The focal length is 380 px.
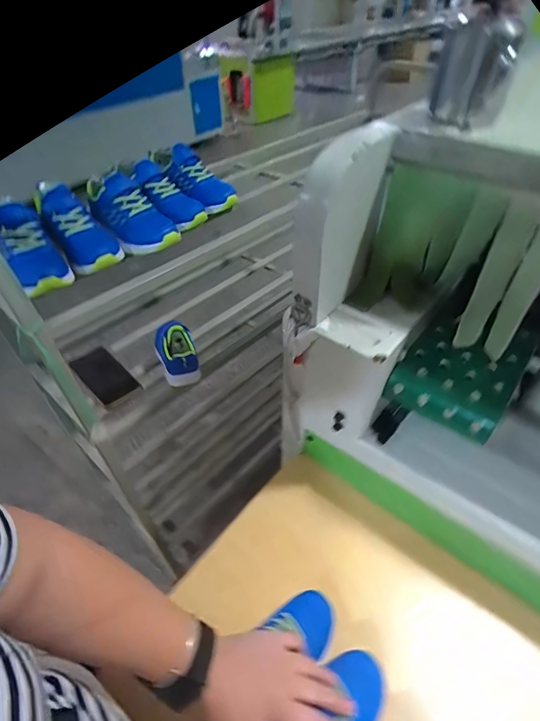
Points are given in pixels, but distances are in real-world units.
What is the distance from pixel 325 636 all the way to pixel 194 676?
7.38 inches

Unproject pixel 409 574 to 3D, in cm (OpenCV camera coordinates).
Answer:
(21.2, 32.4, 57.4)

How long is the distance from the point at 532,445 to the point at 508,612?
26.9 centimetres

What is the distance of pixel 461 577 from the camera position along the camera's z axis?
0.57 metres

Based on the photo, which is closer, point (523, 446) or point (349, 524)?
point (523, 446)

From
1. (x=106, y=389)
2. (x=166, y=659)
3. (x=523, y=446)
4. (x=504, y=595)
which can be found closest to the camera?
(x=166, y=659)

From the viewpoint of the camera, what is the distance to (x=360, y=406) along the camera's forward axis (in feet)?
1.84

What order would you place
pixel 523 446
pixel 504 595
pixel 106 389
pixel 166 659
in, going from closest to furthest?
pixel 166 659
pixel 523 446
pixel 504 595
pixel 106 389

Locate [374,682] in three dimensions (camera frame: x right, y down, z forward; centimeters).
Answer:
(12.5, 38.5, 44.9)

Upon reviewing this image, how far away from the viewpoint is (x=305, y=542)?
0.57 m

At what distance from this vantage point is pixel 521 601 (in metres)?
0.53

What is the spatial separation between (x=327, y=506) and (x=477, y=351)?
0.31 meters

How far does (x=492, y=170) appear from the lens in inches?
16.20

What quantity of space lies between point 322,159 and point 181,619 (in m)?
0.52

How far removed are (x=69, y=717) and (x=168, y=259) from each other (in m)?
0.53

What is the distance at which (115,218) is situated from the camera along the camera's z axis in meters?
0.61

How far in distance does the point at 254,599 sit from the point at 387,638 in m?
0.20

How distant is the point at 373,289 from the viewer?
0.57 m

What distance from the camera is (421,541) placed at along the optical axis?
584mm

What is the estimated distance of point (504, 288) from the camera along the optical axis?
0.48 metres

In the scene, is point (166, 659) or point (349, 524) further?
point (349, 524)

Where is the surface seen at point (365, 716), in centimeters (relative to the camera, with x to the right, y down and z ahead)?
(10.9, 40.5, 42.8)

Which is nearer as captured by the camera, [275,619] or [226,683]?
[226,683]
